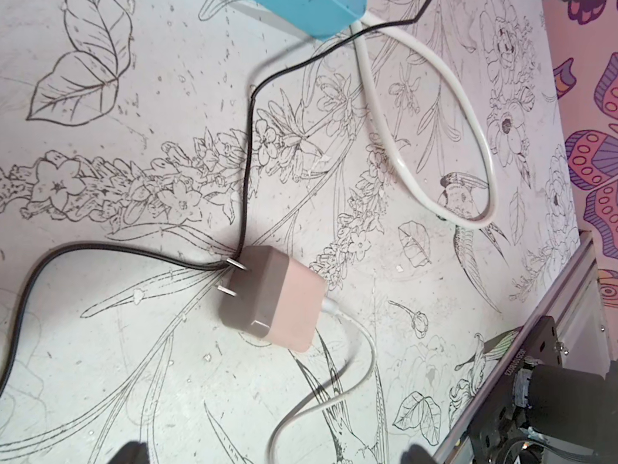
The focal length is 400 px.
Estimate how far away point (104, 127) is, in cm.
17.1
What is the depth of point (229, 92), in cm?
21.1
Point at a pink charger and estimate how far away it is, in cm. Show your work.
Location: (272, 299)
Edge pixels: (229, 278), (320, 314)
Size in pixels = sqrt((320 - 229)**2 + (314 - 278)**2) = 98 px
Physical size ~ 5.1 cm
Distance from the camera = focal length * physical size / size in pixels = 400 * 5.1 / 98 = 20.8 cm
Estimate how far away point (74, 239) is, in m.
0.163
